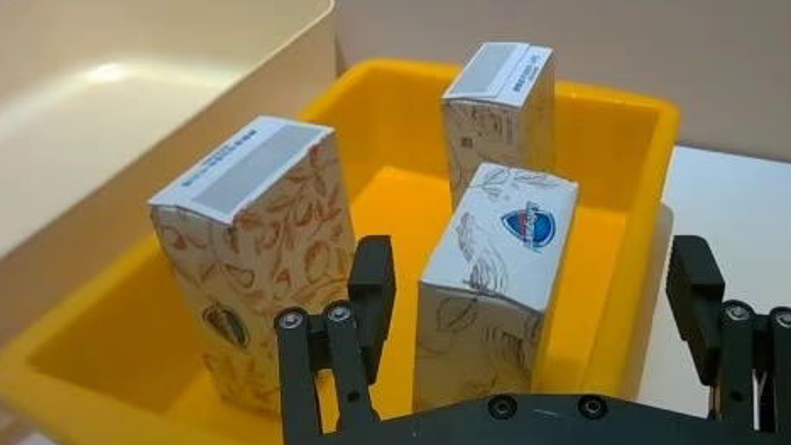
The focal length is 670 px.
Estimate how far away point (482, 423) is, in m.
0.118
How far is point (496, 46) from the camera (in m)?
0.313
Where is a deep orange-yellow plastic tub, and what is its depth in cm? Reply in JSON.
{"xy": [105, 374], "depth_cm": 22.4}
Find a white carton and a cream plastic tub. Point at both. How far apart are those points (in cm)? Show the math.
White carton: at (487, 285), depth ≈ 17.5 cm
Cream plastic tub: at (93, 82), depth ≈ 51.7 cm
Offset in the image plane ≈ 32.1 cm
Depth offset = 51.7 - 17.5 = 34.2 cm
Distance = √(offset in the image plane² + depth offset²) = √(32.1² + 34.2²) = 46.9 cm
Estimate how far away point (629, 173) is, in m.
0.345
